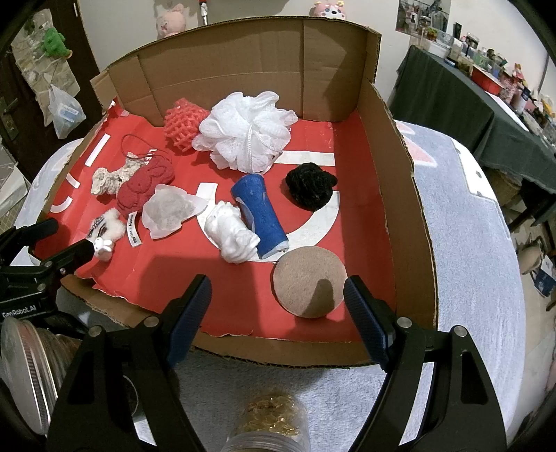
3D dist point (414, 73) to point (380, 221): 103.5 cm.
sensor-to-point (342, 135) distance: 23.4 cm.
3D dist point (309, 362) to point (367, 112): 22.2 cm.
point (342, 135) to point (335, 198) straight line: 9.4 cm.
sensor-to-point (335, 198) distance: 19.3 cm.
